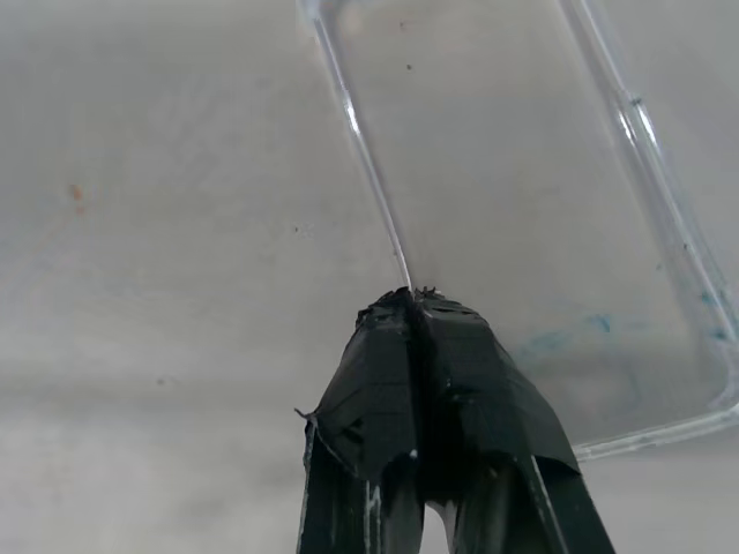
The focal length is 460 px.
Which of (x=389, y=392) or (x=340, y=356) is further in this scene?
(x=340, y=356)

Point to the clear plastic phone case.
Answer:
(519, 173)

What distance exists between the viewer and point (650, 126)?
0.104 m

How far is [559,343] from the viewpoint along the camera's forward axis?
10.2cm

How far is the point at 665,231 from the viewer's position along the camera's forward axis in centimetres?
10.3

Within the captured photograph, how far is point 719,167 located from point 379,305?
83 mm

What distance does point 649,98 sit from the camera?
0.104 m

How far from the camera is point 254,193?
0.109 meters

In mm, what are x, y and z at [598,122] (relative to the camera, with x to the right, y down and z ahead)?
(55, -36, 106)

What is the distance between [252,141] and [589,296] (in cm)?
8.7

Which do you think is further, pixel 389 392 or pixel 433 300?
pixel 433 300

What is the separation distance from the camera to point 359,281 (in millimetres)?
107

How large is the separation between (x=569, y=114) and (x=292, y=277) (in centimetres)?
7.6

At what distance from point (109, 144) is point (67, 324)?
0.151 ft

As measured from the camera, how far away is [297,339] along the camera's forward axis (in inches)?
4.18

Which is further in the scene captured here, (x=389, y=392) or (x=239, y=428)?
(x=239, y=428)

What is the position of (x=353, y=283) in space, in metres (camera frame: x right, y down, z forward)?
(-0.002, 0.002, 0.107)

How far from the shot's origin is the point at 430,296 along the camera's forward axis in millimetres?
98
